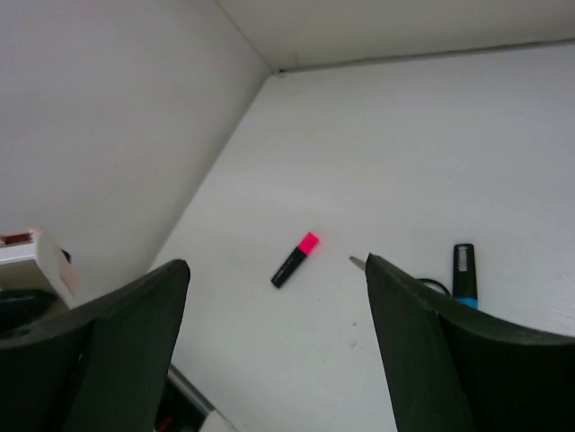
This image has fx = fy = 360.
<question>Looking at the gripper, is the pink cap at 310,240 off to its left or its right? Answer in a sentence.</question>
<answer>For alignment with the pink cap at 310,240, the direction of travel is right.</answer>
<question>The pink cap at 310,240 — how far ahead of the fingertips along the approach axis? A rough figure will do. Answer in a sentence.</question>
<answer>Measured along the approach axis, the fingertips are short of the pink cap at 310,240 by 26 centimetres.</answer>
